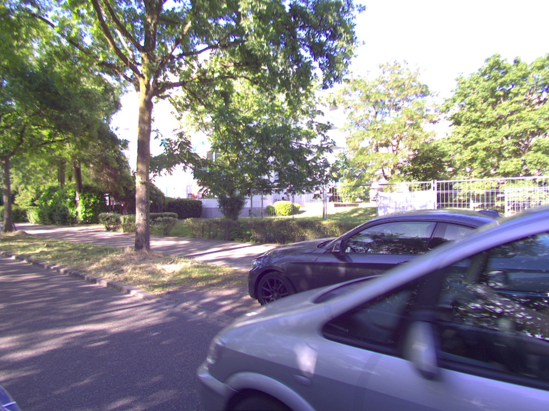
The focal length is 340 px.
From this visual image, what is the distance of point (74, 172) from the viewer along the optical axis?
27.9m

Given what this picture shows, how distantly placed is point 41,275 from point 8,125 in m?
13.8

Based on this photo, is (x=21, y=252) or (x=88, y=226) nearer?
(x=21, y=252)

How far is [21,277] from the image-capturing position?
757 cm

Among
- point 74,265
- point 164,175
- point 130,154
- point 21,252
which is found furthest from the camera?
point 130,154

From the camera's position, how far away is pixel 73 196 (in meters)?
23.8

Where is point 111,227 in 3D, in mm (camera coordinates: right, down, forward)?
(-9939, 1321, 20284)

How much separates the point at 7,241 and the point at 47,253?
18.7 feet

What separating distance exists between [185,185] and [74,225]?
1370 centimetres

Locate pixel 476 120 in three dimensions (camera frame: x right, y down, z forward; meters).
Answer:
(12.49, -5.14, 22.05)

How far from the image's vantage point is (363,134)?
26087mm

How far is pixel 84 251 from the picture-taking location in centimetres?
1131

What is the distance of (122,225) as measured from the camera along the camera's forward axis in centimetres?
1890

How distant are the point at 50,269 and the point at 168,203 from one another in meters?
20.3

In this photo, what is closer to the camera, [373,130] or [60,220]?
[60,220]

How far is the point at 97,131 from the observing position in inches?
678

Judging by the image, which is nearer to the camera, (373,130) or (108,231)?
(108,231)

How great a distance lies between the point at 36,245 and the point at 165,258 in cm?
853

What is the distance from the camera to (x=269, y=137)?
1467cm

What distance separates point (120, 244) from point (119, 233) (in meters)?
5.64

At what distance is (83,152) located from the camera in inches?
888

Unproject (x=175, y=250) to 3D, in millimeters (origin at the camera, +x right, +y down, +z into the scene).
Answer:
(-3368, 1492, 11494)

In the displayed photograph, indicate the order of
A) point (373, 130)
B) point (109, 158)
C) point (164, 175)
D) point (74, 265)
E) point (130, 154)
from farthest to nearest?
point (130, 154) > point (373, 130) > point (109, 158) > point (164, 175) > point (74, 265)
